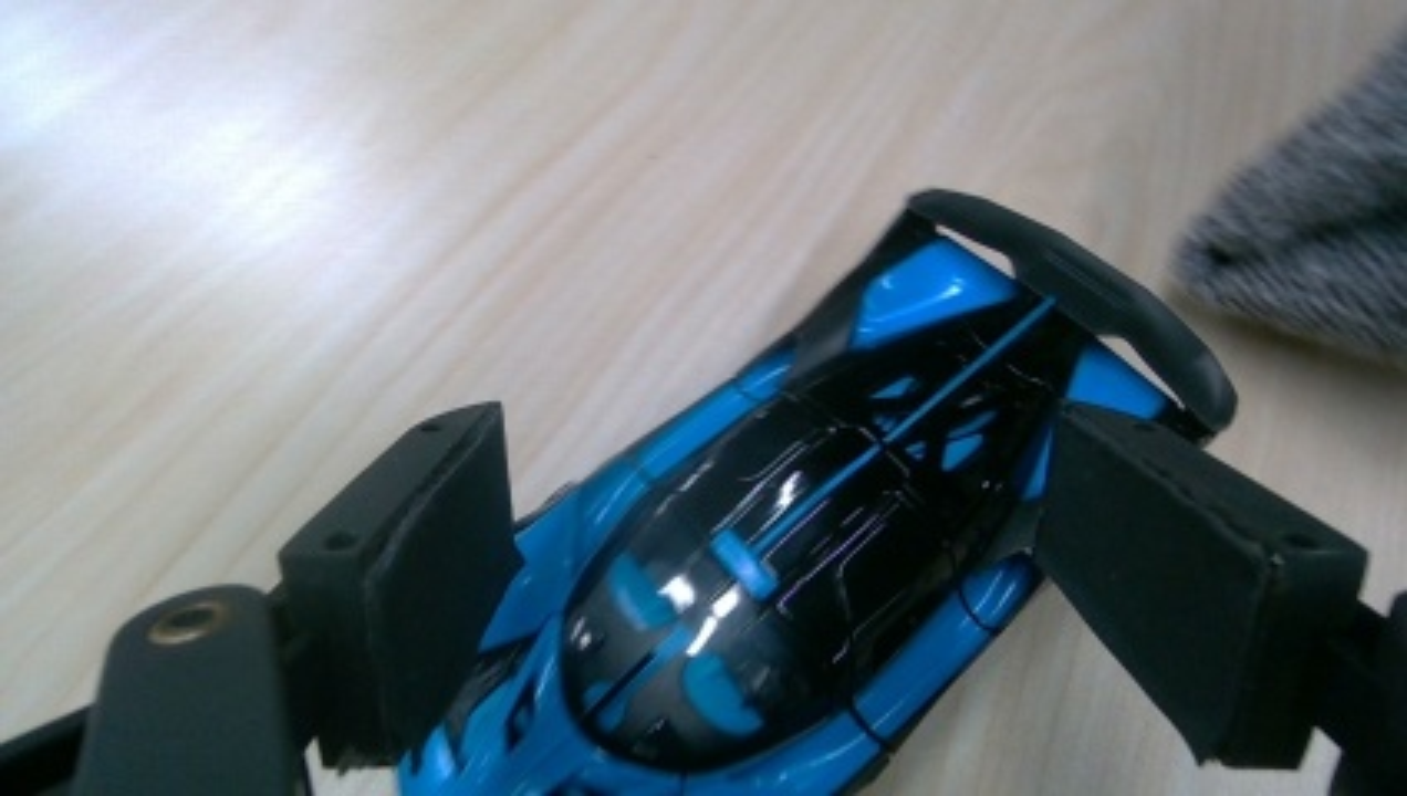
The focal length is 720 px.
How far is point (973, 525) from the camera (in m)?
0.11
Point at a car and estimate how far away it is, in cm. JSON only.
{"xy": [778, 572], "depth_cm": 11.5}
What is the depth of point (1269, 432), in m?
0.15
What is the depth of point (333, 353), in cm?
16.5
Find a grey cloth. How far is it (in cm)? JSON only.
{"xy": [1292, 253], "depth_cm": 14.6}
